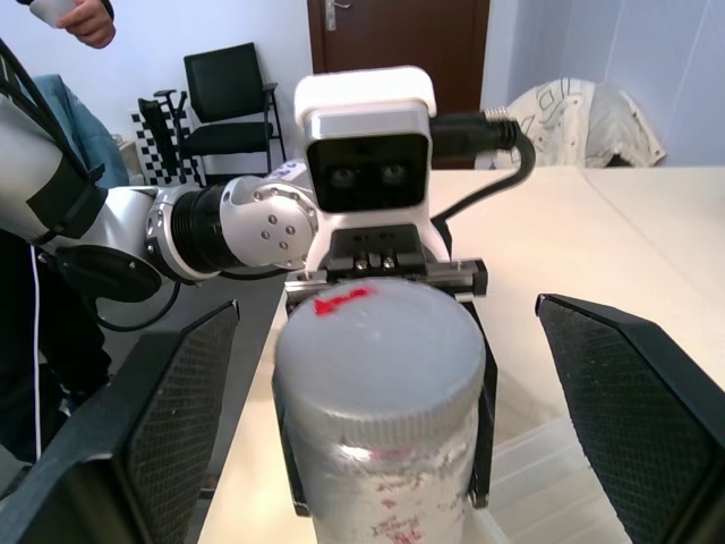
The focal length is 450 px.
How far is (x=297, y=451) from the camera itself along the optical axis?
0.328 ft

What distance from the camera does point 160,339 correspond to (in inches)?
3.00

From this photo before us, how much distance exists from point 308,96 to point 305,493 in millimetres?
124

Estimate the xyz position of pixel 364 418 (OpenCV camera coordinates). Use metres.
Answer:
(0.001, 0.028, 0.084)

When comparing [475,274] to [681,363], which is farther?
[475,274]

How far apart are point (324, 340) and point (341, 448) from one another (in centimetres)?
2.4

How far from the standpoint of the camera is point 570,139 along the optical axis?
1.083m

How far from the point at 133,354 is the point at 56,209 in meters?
0.241

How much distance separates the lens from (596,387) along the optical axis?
0.081 m

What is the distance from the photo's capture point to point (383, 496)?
0.094 meters

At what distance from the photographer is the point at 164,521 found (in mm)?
65

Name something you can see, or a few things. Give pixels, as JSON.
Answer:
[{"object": "shallow clear plastic box", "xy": [555, 453]}]

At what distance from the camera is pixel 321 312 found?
4.34 inches

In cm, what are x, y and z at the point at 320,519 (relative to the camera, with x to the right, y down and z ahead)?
(-0.9, 6.2, 11.0)

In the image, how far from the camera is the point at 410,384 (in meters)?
0.090

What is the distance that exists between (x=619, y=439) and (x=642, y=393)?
0.43 inches

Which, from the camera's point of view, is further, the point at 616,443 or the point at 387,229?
the point at 387,229

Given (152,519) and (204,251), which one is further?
(204,251)
